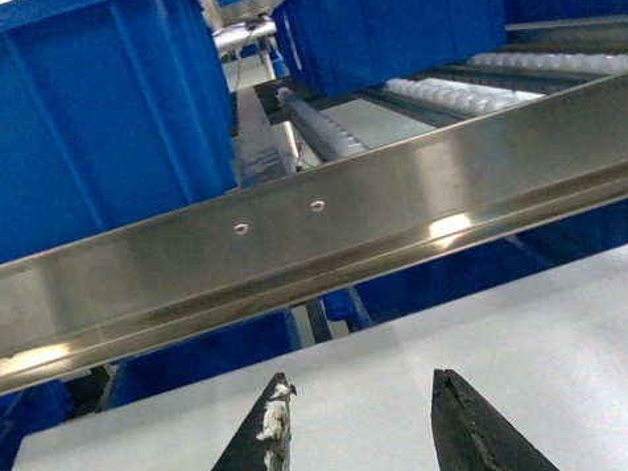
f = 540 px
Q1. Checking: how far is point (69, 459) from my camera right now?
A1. 44.3cm

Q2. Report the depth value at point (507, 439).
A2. 7.5cm

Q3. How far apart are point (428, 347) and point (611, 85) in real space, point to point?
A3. 24.5cm

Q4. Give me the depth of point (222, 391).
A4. 46.9cm

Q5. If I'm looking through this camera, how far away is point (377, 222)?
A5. 40.1cm

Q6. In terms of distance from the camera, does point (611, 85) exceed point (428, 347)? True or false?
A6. False

